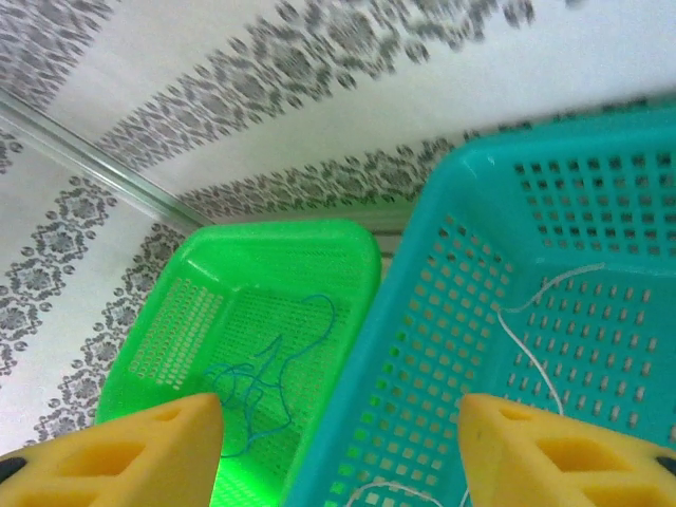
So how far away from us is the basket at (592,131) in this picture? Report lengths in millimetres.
218 millimeters
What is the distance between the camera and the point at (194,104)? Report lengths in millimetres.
389 millimeters
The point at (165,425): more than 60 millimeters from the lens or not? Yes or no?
Yes
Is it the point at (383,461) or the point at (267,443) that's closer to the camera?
The point at (383,461)
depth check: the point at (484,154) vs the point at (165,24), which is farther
The point at (165,24)
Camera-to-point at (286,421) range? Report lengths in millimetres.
402 millimeters
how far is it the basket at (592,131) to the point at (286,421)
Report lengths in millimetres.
345 millimeters
